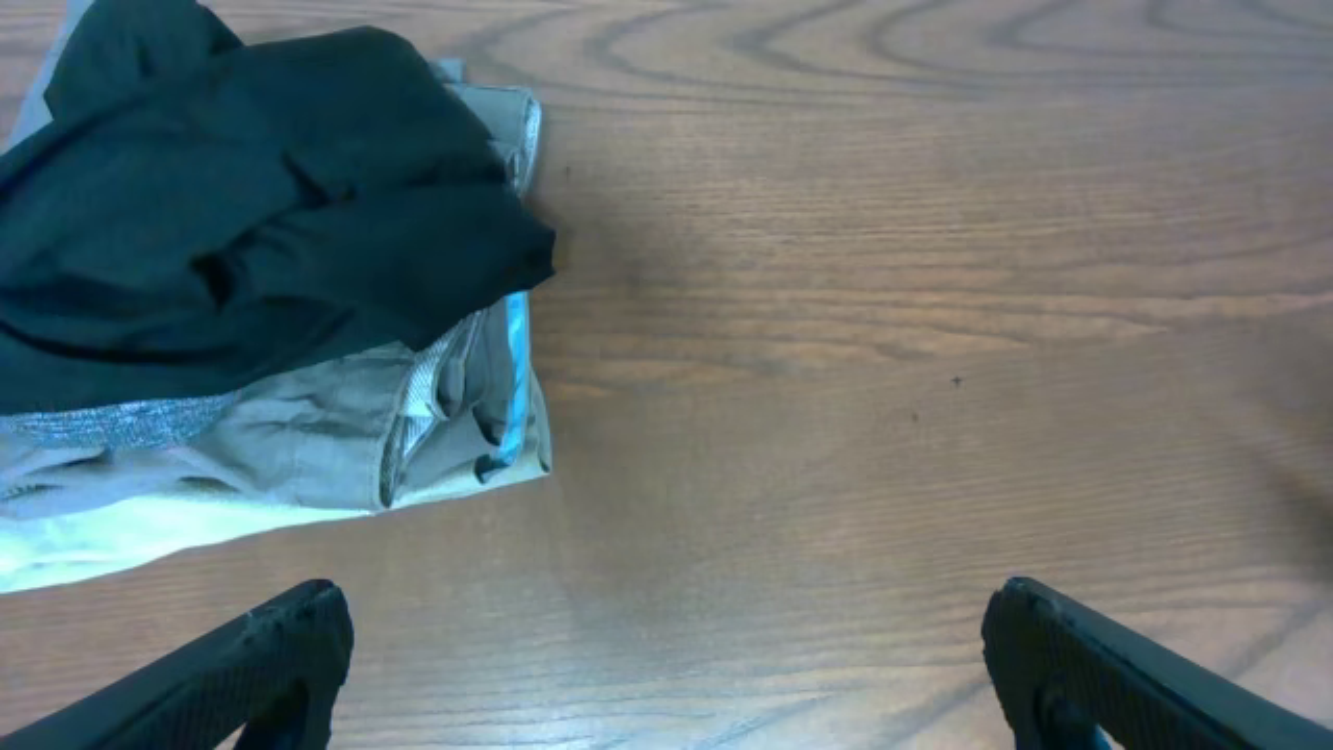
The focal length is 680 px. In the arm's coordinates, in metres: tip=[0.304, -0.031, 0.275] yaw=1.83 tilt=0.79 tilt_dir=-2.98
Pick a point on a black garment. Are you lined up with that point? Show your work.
Black garment: pixel (265, 221)
Where the gripper would land if it went straight down: (613, 609)
Gap right in the picture ≈ -0.143 m
Gap up in the picture ≈ 0.138 m
Picture right, in the arm's axes = (cos(yaw), sin(yaw)) = (cos(1.83), sin(1.83)) = (-0.256, 0.967)
Picture up, in the arm's axes = (-sin(yaw), cos(yaw)) = (-0.967, -0.256)
Move = gap right × picture right + gap up × picture up = -0.143 × (-0.256, 0.967) + 0.138 × (-0.967, -0.256) = (-0.097, -0.174) m
Goal = tip + move = (0.304, -0.031) + (-0.097, -0.174) = (0.207, -0.205) m
Distance to move = √((-0.097)² + (-0.174)²) = 0.199 m
Lined up (within 0.02 m)? 0.199 ≥ 0.02, so no
